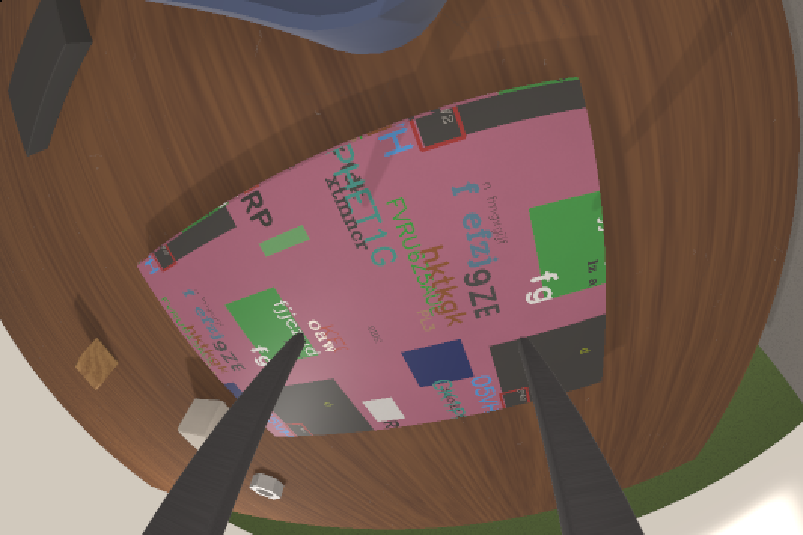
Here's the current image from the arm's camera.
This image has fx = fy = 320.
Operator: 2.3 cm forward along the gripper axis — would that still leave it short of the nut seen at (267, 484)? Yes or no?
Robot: Yes.
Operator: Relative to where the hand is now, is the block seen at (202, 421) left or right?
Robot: Left.
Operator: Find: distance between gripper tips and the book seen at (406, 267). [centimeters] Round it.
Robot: 3 cm.
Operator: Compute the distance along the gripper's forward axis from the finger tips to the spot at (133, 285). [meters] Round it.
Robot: 0.03 m.
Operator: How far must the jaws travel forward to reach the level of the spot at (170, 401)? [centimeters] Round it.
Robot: 4 cm.
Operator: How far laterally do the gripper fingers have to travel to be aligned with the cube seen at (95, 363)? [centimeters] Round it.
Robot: Left: 29 cm.
